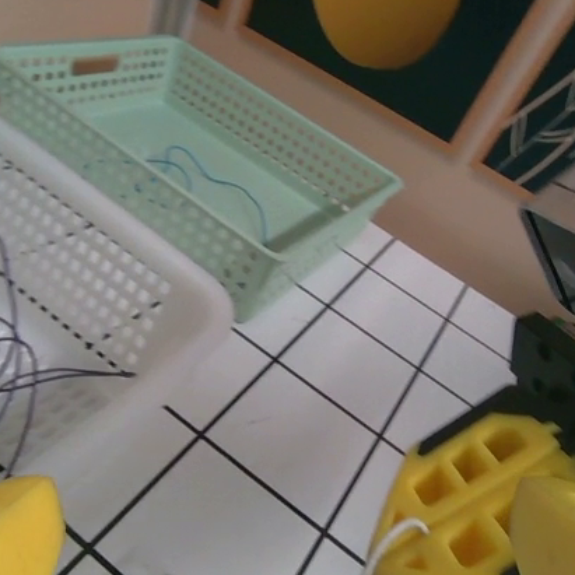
Operator: How far does the white basket seen at (111,298) sit to either side of the jaws (inches)?
Robot: left: 4
Operator: what's the forward distance to the white basket seen at (111,298) from the fingertips along the tool axis
Use inches. Digits only.
Robot: 10
